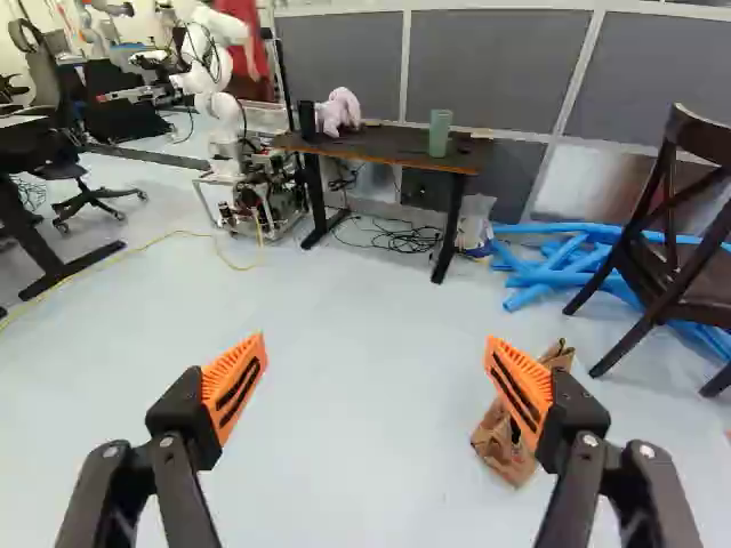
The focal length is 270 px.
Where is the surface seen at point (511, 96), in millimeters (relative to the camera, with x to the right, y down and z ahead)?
(720, -1008, 1431)

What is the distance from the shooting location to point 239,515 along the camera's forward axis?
0.770m

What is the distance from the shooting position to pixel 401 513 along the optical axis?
771 mm

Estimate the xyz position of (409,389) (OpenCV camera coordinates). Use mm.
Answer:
(130, 398, 1050)

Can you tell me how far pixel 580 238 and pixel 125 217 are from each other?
3222mm

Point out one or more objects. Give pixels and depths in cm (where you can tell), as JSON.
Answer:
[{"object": "green tumbler", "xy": [439, 133], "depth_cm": 110.8}, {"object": "thin yellow cable", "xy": [149, 242]}, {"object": "black cylinder", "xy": [306, 120], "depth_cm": 133.0}, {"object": "desk", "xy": [394, 146], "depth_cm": 130.0}]

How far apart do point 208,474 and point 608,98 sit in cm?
225.9

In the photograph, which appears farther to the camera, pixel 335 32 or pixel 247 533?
pixel 335 32

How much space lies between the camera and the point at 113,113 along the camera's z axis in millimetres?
3616

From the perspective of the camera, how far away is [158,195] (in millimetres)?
2485

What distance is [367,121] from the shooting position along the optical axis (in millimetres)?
1770

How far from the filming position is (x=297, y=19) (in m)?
1.599

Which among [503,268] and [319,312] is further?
[503,268]

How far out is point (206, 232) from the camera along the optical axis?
1.973m

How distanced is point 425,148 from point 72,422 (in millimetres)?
1772

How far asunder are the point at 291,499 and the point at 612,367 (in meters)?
1.294

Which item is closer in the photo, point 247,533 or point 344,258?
point 247,533

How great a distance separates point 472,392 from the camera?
3.409 feet
